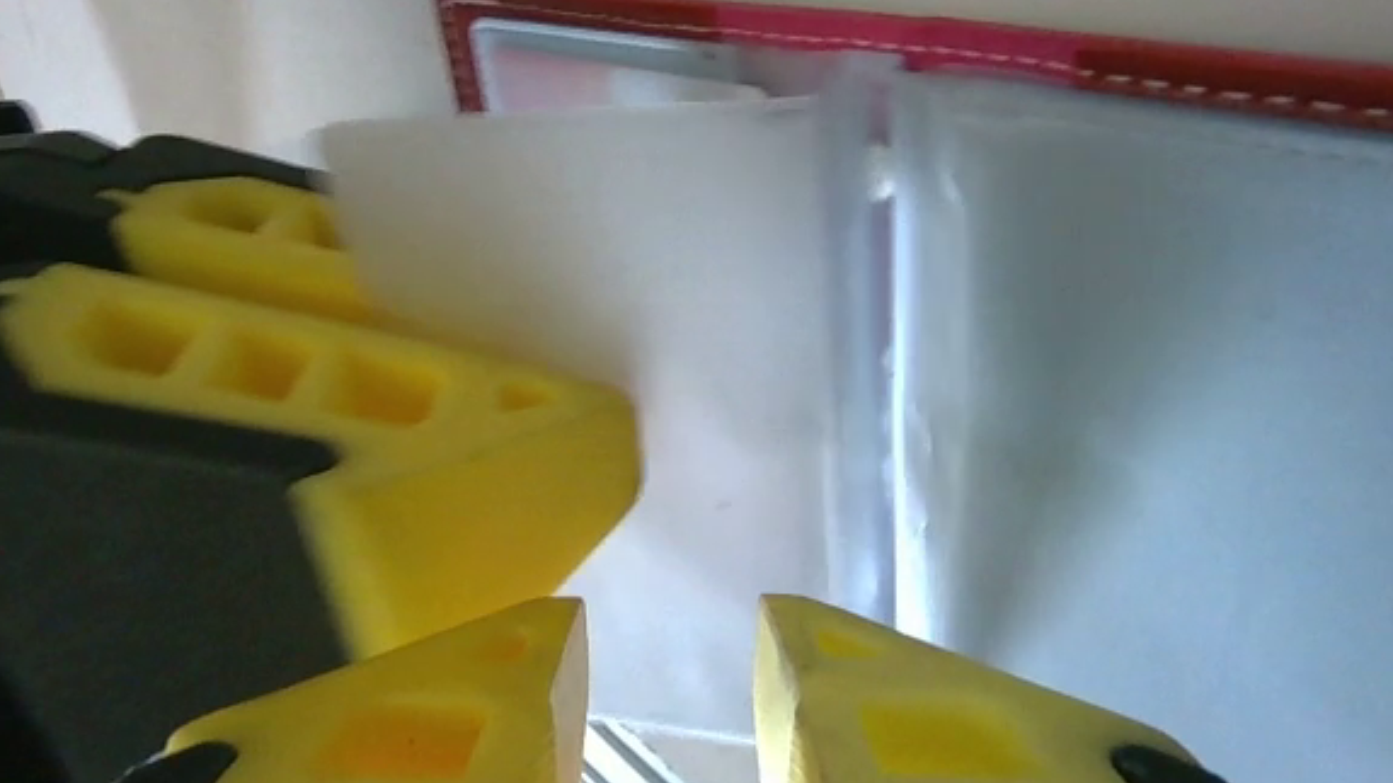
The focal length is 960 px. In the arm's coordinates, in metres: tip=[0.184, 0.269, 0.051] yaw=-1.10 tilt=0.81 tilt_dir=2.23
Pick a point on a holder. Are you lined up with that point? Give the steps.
Holder: at (1101, 49)
Spot straight below the gripper: (844, 499)
Error right in the picture ≈ 0.010 m
Error up in the picture ≈ 0.053 m
Picture right, in the arm's axes = (cos(yaw), sin(yaw)) = (cos(-1.10), sin(-1.10)) = (0.454, -0.891)
Picture up, in the arm's axes = (-sin(yaw), cos(yaw)) = (0.891, 0.454)
Move = error right × picture right + error up × picture up = 0.010 × (0.454, -0.891) + 0.053 × (0.891, 0.454) = (0.052, 0.015) m
New position = tip + move = (0.184, 0.269) + (0.052, 0.015) = (0.236, 0.284) m
Length of the move = √(0.052² + 0.015²) = 0.054 m
Lined up (within 0.02 m)? 0.054 ≥ 0.02, so no
